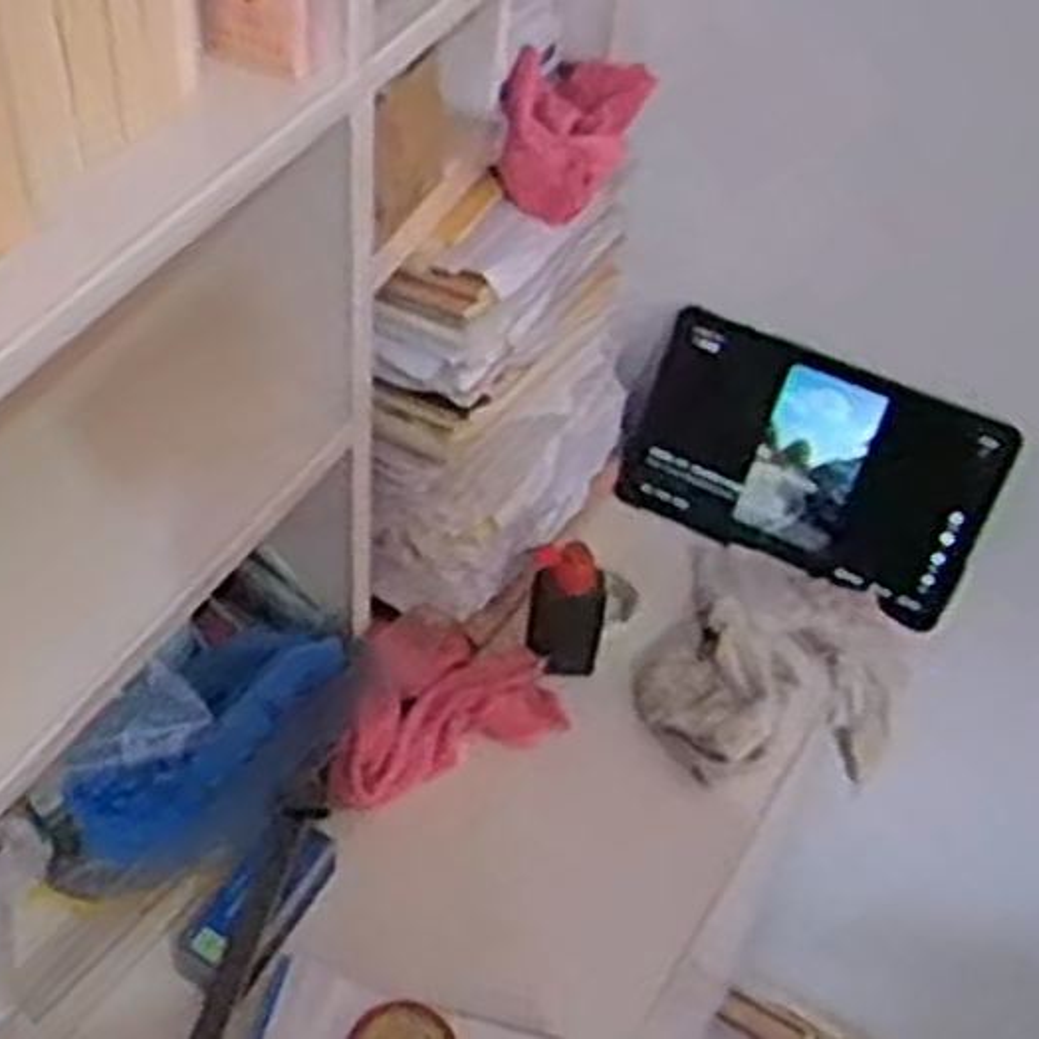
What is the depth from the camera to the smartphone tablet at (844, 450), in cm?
108.5
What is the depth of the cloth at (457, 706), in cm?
98.6
